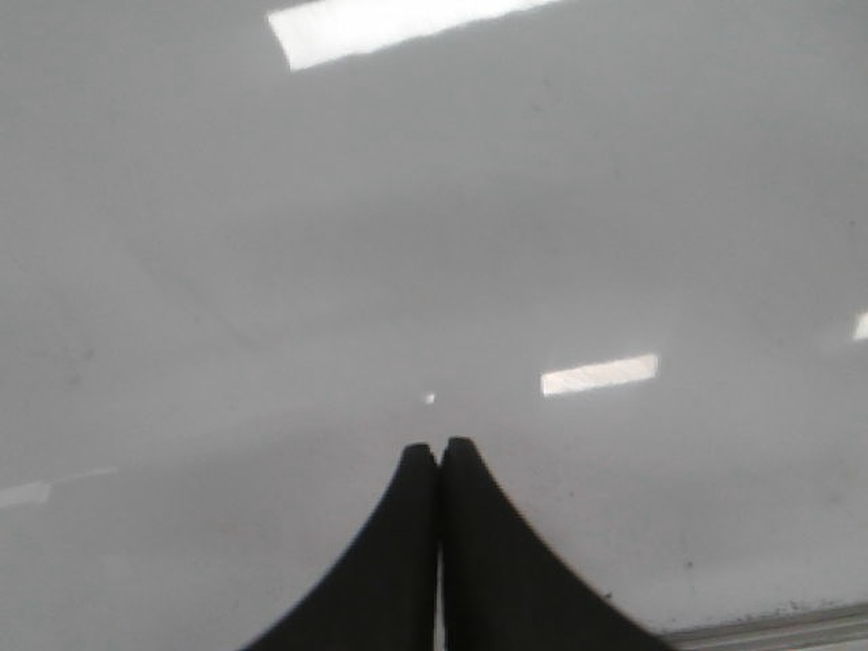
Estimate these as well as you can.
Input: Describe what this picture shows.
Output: Two dark, tapered gripper fingers sit close together in front of a glossy pale grey surface with small specks and bright light reflections, with a grey strip along the bottom right edge.
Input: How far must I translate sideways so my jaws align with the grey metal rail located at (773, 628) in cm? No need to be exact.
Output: 9 centimeters to the right
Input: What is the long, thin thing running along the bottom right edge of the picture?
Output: A grey metal-looking rail or edge strip
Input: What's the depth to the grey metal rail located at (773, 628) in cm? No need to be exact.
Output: about 18 centimeters
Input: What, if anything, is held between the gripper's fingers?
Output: Nothing visible
